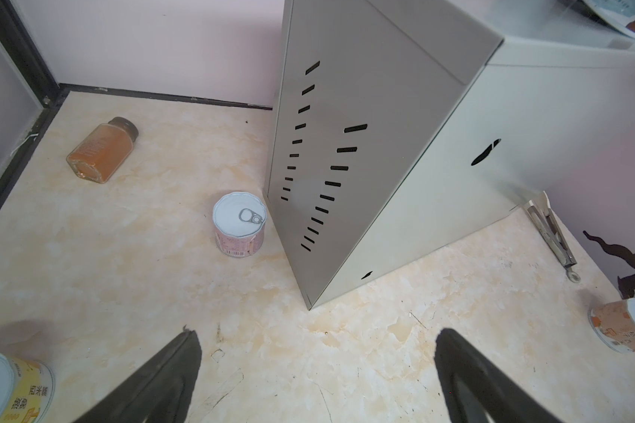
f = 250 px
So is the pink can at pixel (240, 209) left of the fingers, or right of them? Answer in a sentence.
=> The answer is left.
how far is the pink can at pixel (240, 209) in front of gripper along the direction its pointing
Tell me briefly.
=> 26.2cm along the approach axis.
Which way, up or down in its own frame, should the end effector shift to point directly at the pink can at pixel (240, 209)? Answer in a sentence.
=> You'd move down.
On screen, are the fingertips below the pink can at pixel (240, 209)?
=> Yes.
